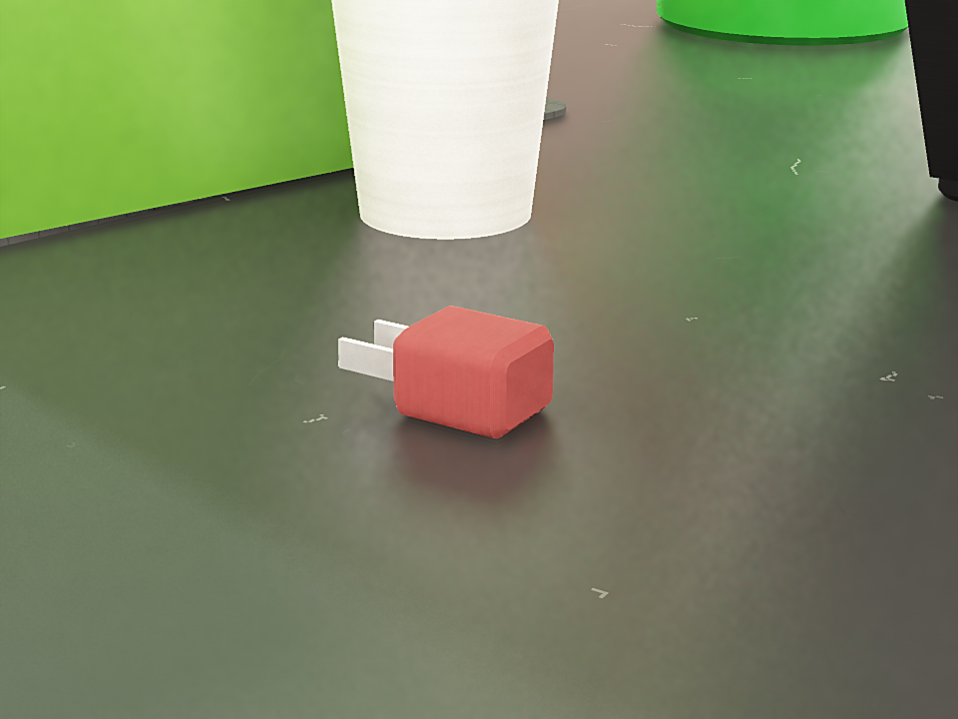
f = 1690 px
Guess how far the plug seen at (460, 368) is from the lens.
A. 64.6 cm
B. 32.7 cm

B

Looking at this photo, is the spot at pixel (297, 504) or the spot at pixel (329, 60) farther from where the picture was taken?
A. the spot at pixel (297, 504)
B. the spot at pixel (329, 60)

B

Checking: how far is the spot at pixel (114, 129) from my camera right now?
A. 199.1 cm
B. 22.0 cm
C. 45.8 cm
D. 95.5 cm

C

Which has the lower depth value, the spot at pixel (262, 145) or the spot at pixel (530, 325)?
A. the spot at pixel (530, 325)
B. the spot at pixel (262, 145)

A

